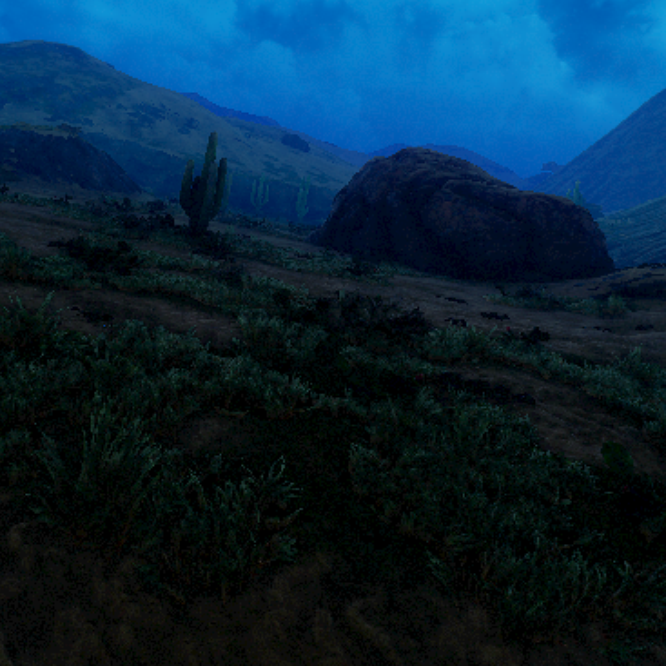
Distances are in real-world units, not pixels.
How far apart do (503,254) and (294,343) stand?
1513 centimetres

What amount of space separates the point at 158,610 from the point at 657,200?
72066mm

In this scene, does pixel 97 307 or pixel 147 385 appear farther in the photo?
pixel 97 307

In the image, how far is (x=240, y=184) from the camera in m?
61.9

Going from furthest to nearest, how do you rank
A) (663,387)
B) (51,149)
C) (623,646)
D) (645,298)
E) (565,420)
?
(51,149) → (645,298) → (663,387) → (565,420) → (623,646)

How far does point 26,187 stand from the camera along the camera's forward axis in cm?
2652

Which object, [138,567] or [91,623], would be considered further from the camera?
[138,567]

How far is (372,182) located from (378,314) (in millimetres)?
17283

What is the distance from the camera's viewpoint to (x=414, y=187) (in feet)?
74.5

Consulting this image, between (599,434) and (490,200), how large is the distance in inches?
643

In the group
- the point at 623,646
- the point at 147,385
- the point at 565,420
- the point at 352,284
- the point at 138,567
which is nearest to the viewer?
the point at 138,567

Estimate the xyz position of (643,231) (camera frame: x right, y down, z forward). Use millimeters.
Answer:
(24238, -8379, 49689)

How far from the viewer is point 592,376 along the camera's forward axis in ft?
25.7

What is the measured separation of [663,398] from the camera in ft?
24.6

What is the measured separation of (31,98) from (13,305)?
70.0 metres

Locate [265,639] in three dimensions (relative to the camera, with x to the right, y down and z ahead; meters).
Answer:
(-0.25, 1.06, 2.12)

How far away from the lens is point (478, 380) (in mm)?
6244

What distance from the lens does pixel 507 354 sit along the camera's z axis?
320 inches

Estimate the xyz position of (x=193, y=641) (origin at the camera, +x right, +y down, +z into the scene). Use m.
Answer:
(-0.48, 1.03, 2.01)

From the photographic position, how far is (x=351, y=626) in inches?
91.5

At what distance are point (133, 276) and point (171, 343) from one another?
12.4 ft

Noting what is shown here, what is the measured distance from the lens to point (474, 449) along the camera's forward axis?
12.8 ft

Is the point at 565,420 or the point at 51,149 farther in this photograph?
the point at 51,149
